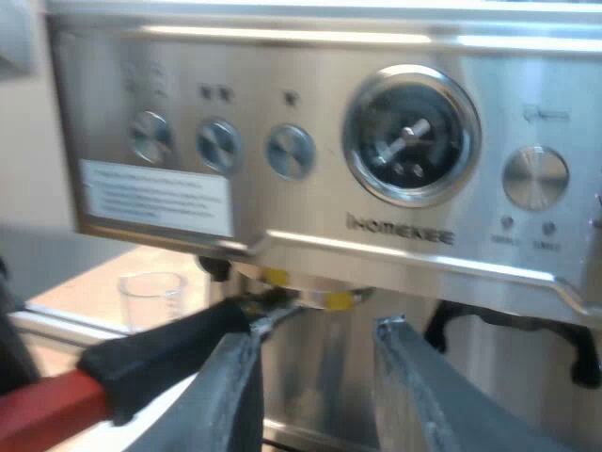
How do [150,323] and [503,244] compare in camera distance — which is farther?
[150,323]

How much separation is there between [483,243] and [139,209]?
143mm

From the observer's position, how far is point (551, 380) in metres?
0.320

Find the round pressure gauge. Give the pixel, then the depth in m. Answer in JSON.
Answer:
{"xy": [411, 135], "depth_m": 0.192}

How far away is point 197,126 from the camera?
0.225 metres

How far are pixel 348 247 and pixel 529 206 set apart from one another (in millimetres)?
66

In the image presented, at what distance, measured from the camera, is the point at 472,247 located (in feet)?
0.650

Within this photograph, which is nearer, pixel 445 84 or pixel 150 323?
pixel 445 84

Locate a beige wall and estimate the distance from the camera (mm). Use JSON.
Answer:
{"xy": [23, 141], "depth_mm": 1369}

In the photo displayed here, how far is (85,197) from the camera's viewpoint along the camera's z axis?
257 millimetres

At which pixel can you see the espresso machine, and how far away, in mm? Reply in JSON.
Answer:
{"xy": [310, 141], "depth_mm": 209}

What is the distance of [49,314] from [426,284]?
0.518m

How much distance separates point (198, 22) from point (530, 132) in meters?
0.120

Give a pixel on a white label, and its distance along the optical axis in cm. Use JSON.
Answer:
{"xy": [155, 196], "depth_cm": 24.3}

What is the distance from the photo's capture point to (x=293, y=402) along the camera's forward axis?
39.0 cm

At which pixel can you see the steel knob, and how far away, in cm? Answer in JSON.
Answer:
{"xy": [534, 177], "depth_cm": 18.1}

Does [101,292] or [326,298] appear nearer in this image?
[326,298]

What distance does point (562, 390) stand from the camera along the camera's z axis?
12.57 inches

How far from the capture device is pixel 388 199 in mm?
205

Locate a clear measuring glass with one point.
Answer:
(150, 294)

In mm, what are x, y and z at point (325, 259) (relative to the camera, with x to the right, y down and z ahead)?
(6, 9, 223)

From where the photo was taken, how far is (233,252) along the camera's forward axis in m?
0.239

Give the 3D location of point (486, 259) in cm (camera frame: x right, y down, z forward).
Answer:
(6.1, 0.8, 19.8)
